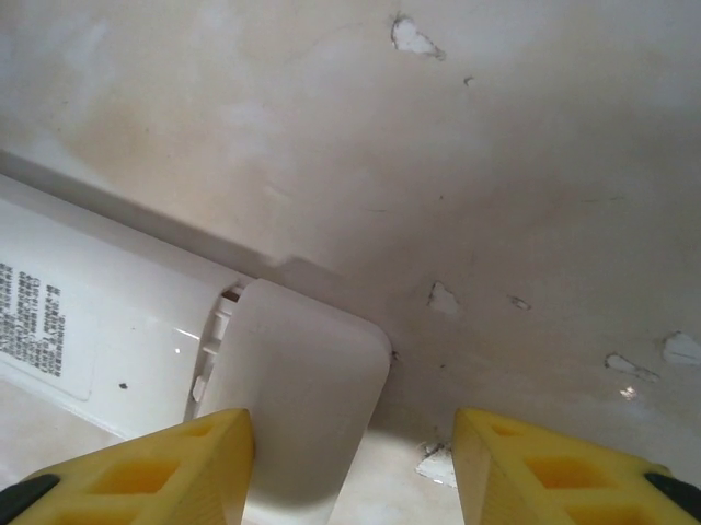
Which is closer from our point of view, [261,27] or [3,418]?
[261,27]

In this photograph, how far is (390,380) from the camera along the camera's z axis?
103mm

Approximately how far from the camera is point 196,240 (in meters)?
0.109

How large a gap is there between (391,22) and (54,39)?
8.6 cm

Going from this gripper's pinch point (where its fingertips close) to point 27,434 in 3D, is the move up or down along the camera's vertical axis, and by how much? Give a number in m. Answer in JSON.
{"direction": "down", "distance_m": 0.022}

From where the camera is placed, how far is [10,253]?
105 mm

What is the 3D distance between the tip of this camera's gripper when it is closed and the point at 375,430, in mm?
17

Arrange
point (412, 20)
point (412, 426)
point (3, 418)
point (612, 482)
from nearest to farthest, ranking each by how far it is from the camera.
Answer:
point (612, 482)
point (412, 20)
point (412, 426)
point (3, 418)

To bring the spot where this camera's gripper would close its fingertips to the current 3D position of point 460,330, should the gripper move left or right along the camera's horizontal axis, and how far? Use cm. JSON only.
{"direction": "right", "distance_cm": 2.4}

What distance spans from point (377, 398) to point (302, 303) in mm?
27

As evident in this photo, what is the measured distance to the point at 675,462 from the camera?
8.9cm

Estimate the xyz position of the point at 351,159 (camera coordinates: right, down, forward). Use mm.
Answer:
(0, -23, 94)

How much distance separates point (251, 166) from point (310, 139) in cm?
1.6

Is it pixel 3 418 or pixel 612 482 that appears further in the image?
pixel 3 418

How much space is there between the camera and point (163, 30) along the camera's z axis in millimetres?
99

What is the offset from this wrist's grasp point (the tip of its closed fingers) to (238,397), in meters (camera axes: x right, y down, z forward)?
(-0.025, -0.007, 0.000)

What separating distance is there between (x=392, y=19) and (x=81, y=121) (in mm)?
83

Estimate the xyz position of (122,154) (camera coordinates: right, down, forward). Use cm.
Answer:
(-5.9, -2.9, 11.0)

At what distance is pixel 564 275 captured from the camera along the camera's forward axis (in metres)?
0.087

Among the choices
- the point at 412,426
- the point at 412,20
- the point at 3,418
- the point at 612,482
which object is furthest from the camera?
the point at 3,418

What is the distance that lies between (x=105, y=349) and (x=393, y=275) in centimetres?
7.1

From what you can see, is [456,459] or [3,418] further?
[3,418]

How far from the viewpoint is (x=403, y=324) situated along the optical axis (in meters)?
0.099

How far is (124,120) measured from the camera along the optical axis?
107mm

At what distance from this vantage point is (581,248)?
0.085 metres

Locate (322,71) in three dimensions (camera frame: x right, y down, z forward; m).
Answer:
(-0.006, -0.041, 0.091)

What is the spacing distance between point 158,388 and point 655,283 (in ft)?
0.358
